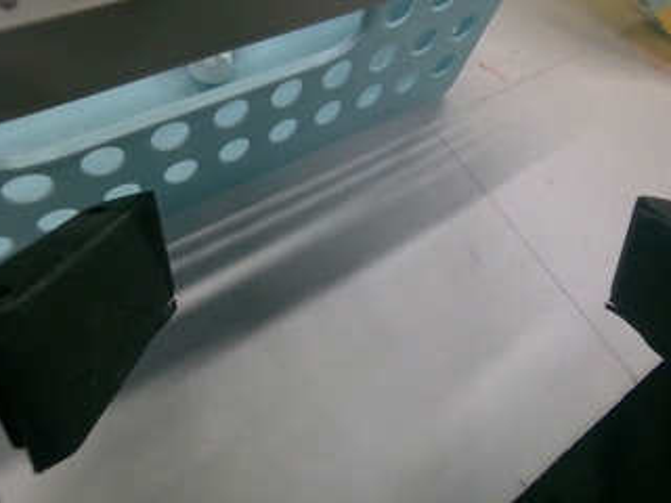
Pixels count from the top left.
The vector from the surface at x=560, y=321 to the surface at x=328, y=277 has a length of 7 cm.
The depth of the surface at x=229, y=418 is 12 cm.
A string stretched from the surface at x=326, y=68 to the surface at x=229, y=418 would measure 9 cm.
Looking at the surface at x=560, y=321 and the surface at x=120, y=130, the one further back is the surface at x=560, y=321.
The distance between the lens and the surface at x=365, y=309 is 13 cm.
